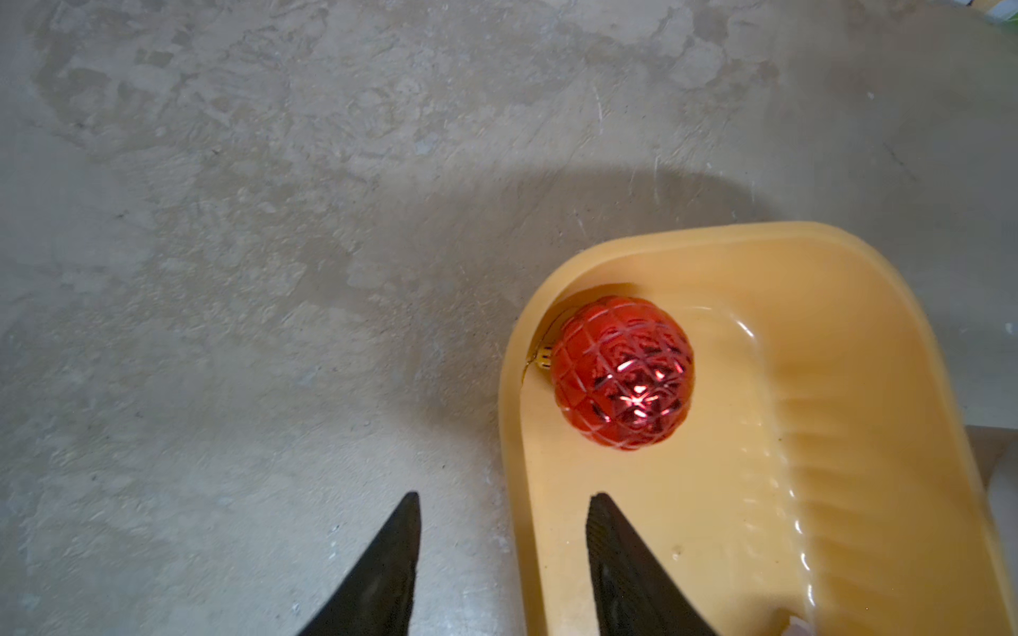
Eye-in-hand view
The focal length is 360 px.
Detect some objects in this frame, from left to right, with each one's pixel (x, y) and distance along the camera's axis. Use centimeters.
- red christmas ornament: [622, 369]; 12.3 cm
- yellow plastic bin: [821, 469]; 17.0 cm

